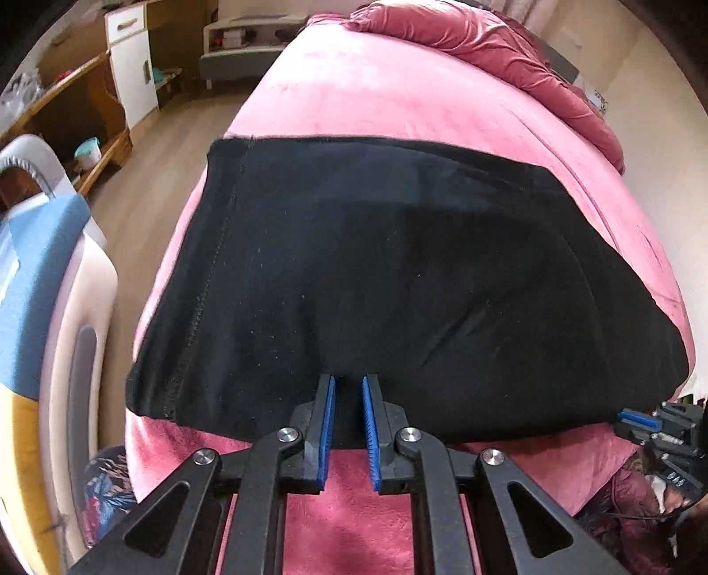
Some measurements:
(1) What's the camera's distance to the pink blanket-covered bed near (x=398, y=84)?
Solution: Roughly 307 mm.
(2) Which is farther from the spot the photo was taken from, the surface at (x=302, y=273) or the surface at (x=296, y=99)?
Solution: The surface at (x=296, y=99).
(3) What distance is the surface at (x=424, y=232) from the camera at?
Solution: Roughly 133 mm.
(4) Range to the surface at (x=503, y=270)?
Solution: Roughly 133 mm.
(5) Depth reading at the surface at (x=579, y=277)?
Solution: Roughly 136 mm.
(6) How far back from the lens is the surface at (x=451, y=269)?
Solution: Roughly 129 mm.
